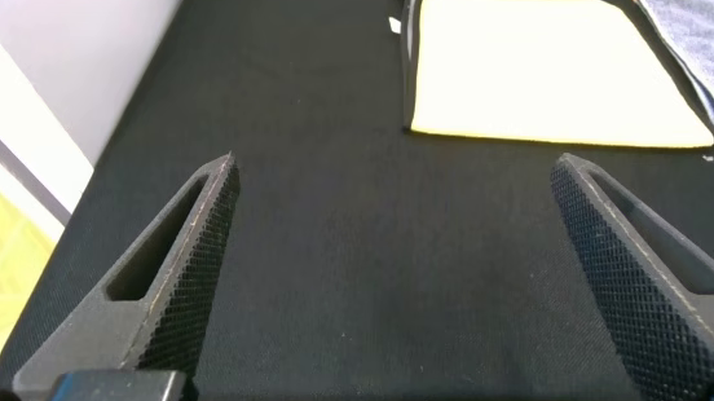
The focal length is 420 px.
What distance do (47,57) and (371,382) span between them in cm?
36.8

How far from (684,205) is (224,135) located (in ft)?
1.438

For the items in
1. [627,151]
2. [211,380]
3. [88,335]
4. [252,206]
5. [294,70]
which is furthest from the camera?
[294,70]

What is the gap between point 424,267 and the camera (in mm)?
333

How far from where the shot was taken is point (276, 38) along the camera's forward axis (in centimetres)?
53.9

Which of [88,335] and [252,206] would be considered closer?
[88,335]

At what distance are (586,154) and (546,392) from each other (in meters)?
0.242

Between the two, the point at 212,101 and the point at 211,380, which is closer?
the point at 211,380

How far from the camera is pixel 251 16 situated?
574mm

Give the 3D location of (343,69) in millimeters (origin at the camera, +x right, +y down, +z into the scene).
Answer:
(-16, -158, 498)

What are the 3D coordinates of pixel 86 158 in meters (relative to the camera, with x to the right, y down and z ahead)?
(-0.260, -0.040, 0.395)

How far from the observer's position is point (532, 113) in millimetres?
436

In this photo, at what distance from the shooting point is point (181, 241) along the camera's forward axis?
9.0 cm

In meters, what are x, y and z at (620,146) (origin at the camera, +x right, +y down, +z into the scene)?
(0.265, -0.054, 0.418)

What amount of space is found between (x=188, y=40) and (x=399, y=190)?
362mm

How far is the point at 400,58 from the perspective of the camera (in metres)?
0.513

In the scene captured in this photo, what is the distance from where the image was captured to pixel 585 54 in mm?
501

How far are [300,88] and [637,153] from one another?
0.358 m

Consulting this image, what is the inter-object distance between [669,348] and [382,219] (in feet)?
0.944

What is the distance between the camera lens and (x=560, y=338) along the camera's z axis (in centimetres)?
29.9

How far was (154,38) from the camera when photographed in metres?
0.521

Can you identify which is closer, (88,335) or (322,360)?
(88,335)

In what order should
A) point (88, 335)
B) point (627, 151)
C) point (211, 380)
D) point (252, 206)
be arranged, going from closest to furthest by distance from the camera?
point (88, 335) → point (211, 380) → point (252, 206) → point (627, 151)
